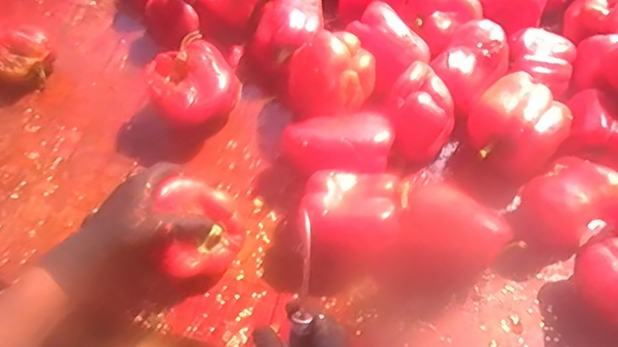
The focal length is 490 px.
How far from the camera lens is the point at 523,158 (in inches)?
21.06

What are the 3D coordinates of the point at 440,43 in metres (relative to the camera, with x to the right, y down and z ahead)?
(0.164, -0.162, 0.609)

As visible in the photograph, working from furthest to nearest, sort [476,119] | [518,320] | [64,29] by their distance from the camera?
[64,29], [476,119], [518,320]

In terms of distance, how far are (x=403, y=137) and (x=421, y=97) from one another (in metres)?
0.050

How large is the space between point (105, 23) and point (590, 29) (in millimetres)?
646

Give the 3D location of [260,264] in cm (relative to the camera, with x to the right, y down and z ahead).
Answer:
(-5.2, 9.7, 52.4)

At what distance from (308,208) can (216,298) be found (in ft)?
0.466

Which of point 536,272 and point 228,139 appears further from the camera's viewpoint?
point 228,139

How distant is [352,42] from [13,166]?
16.69 inches

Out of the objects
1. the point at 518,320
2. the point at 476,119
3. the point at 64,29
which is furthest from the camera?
the point at 64,29

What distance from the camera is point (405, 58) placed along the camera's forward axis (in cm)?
56.4

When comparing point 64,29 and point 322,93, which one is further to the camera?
point 64,29

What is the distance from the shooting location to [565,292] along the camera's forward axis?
1.656ft

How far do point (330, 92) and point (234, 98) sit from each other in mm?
117

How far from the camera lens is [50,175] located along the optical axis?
0.574 metres

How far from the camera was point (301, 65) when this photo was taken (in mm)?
553

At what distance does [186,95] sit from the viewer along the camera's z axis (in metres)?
0.534

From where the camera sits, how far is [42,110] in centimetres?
61.7

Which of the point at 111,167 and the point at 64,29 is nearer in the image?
the point at 111,167

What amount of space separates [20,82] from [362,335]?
0.513 m

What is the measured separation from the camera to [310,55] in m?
0.533

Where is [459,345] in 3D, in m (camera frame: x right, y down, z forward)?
(0.149, 0.170, 0.483)

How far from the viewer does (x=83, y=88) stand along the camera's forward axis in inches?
25.07
